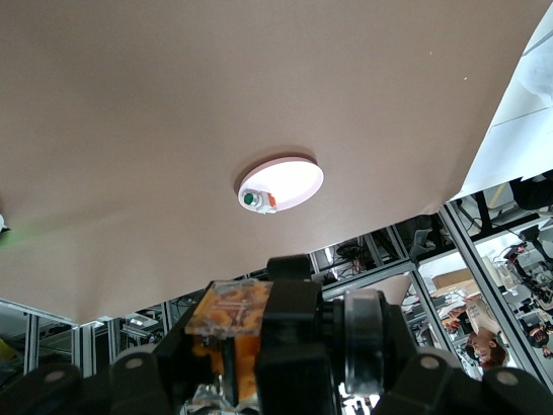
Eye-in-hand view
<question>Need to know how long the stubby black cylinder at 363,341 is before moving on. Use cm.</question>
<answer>3.3</answer>
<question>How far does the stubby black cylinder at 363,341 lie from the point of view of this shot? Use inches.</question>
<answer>4.8</answer>
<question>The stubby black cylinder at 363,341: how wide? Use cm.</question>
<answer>1.2</answer>
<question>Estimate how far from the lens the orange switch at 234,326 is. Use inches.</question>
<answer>4.8</answer>
